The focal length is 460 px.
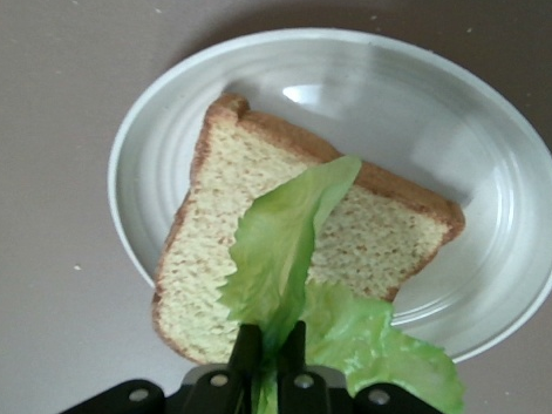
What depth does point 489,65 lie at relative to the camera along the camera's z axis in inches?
6.28

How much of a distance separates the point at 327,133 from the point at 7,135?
6.66 inches

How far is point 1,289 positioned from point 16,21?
22.0 cm

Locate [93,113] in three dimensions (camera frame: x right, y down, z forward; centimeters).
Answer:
(-8.6, -4.5, 21.7)

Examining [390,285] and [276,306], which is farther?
[390,285]

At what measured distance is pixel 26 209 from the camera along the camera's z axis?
0.904 feet

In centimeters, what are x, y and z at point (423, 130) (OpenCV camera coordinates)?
(5.8, -3.0, 17.5)

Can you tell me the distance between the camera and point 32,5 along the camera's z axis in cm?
18.9

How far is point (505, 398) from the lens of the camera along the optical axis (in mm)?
286

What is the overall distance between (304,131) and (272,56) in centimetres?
3.5

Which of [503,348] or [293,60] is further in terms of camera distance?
[503,348]

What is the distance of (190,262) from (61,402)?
0.329m

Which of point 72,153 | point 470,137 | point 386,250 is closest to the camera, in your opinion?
point 470,137

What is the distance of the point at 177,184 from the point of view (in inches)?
8.42

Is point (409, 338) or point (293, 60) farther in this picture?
point (409, 338)

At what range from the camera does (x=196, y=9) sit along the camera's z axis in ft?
0.567

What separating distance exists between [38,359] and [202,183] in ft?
1.004

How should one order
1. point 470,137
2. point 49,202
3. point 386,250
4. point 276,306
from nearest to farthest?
point 276,306 → point 470,137 → point 386,250 → point 49,202

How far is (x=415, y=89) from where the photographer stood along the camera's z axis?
162mm

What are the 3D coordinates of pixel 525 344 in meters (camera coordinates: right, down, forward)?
(0.141, 0.077, 0.250)

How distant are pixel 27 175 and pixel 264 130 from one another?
0.510 ft

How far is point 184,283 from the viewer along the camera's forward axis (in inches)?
8.75

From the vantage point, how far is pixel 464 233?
0.201 meters
